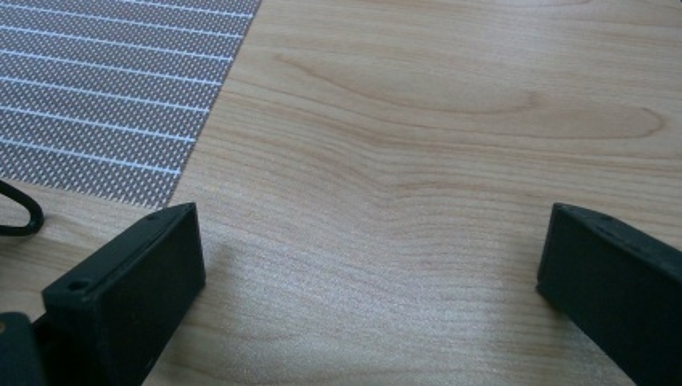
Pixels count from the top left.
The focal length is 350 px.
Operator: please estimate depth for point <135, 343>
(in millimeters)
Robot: 61 mm or so.
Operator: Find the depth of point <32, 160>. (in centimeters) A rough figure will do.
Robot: Point <32, 160> sits about 12 cm away.
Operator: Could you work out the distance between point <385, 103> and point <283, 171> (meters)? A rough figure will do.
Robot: Just about 0.04 m.
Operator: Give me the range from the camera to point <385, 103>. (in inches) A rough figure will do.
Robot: Approximately 5 in.
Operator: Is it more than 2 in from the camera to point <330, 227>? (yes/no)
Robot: Yes
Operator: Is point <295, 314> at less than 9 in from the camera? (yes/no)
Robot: Yes
